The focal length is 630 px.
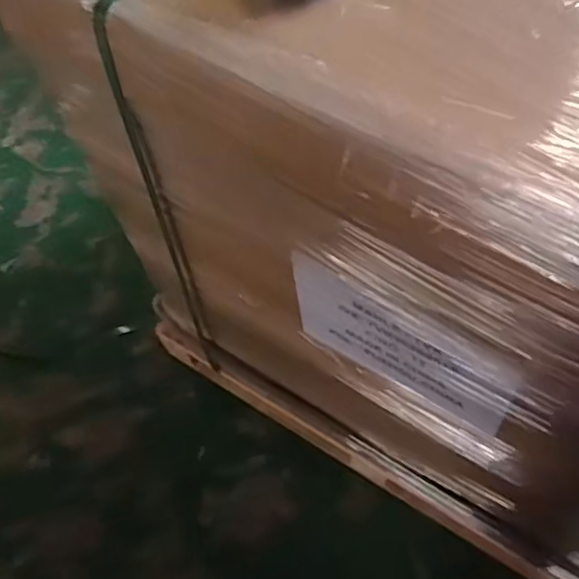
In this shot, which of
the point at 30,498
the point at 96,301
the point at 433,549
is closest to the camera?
the point at 433,549

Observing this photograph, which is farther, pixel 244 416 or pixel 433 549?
pixel 244 416

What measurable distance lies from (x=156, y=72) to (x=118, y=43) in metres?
0.050

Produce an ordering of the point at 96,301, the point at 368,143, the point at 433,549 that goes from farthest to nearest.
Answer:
the point at 96,301, the point at 433,549, the point at 368,143

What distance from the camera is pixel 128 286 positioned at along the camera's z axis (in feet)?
5.163

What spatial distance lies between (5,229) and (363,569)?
121.4cm

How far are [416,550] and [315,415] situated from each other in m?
0.310

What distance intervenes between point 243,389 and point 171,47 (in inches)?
34.78

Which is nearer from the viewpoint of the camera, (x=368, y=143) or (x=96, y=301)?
(x=368, y=143)

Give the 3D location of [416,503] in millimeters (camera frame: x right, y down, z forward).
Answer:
(245, 402, 1228)

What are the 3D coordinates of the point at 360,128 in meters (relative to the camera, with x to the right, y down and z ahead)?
(0.058, -0.131, 0.495)

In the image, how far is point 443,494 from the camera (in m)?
1.129

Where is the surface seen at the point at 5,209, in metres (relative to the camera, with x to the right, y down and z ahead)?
(-0.759, -0.223, 1.726)

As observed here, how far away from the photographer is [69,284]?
5.286 ft

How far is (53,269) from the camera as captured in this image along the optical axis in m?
1.643

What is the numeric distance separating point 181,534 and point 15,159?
44.71 inches

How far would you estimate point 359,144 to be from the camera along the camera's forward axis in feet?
1.644

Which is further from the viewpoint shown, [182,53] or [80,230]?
[80,230]

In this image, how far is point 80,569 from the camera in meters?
1.290

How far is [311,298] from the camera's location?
0.814 m

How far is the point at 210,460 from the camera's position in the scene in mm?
1333

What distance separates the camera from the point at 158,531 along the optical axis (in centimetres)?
128.2

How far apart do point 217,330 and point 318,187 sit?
0.655 meters
